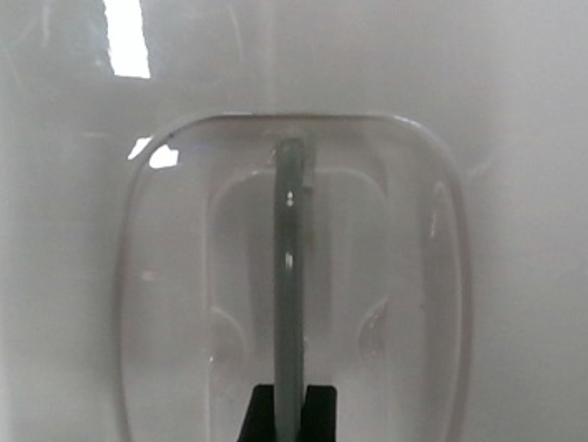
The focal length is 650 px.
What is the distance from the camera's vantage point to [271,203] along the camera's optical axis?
0.181m

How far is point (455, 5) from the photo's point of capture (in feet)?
0.582

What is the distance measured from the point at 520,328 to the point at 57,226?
0.139 meters

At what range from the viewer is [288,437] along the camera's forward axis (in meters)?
0.144

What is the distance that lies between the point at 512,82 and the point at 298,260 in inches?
3.24

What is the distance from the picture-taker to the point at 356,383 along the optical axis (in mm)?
199

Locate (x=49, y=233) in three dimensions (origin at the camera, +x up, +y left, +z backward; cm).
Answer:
(-0.3, 6.5, -17.6)

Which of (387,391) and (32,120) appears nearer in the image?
(32,120)

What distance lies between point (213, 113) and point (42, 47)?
0.153 feet

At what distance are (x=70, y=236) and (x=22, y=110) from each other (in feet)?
0.116

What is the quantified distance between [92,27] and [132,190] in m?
0.044

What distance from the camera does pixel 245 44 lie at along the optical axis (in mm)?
173

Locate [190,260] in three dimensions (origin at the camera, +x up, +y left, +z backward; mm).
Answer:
(-11, 29, -186)

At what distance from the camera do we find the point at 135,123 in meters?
0.173

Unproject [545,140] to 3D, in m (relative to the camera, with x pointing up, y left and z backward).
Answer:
(0.024, -0.075, -0.186)

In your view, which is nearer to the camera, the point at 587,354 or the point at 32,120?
the point at 32,120

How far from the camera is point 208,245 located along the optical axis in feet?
0.604

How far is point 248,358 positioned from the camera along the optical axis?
19.1cm

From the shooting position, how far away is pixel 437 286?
0.196 meters

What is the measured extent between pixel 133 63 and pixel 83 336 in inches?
3.09
